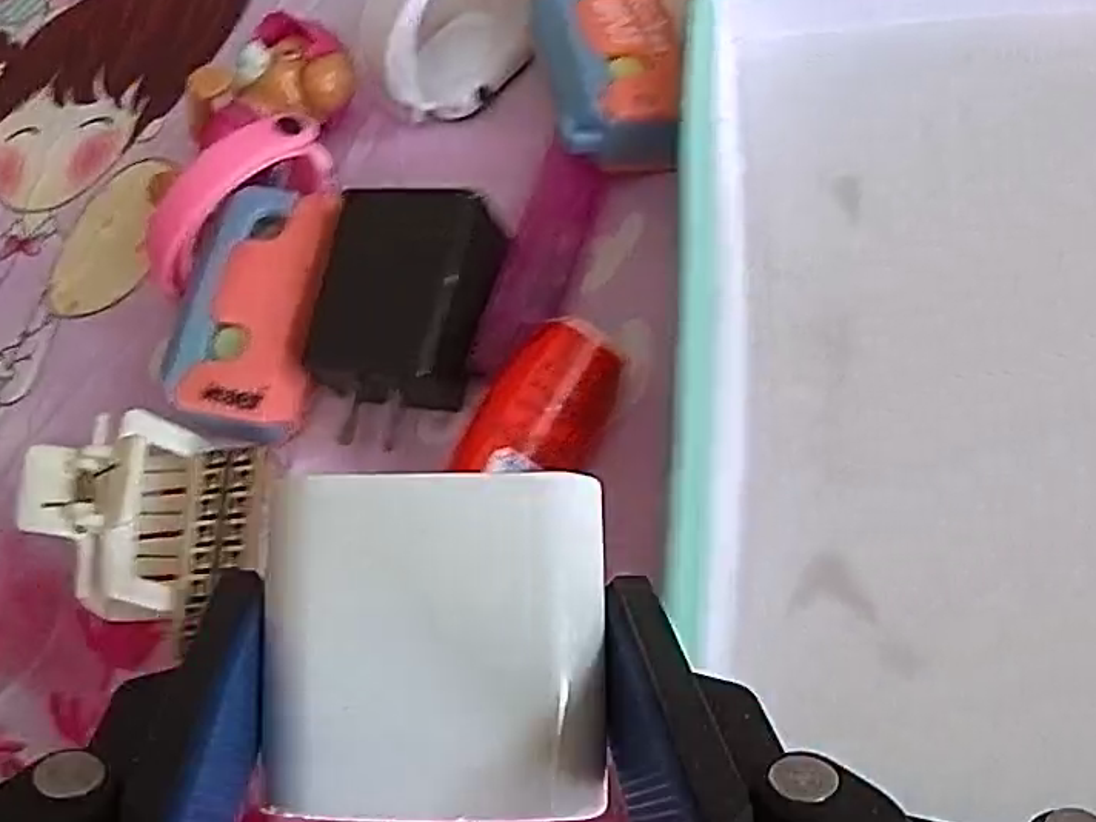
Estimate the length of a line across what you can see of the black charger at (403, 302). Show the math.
True size ≈ 5.6 cm
Edges: (377, 404), (432, 189)
Size in pixels = √((432 − 377)² + (404 − 189)²) = 222 px
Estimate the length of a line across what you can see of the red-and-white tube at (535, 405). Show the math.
True size ≈ 2.8 cm
Edges: (491, 381), (599, 440)
Size in pixels = √((599 − 491)² + (440 − 381)²) = 123 px
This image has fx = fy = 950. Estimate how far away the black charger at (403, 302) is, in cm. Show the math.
Depth = focal length × true size ÷ size in pixels = 950 × 5.6 ÷ 222 = 24.0 cm
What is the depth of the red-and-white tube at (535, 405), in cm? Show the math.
Depth = focal length × true size ÷ size in pixels = 950 × 2.8 ÷ 123 = 21.6 cm
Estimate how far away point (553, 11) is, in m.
0.255
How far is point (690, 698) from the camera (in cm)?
8.9
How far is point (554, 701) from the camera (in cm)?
10.6
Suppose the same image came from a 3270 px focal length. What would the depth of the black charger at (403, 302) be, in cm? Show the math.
Depth = focal length × true size ÷ size in pixels = 3270 × 5.6 ÷ 222 = 82.5 cm
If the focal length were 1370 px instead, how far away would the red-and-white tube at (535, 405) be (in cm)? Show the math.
Depth = focal length × true size ÷ size in pixels = 1370 × 2.8 ÷ 123 = 31.2 cm
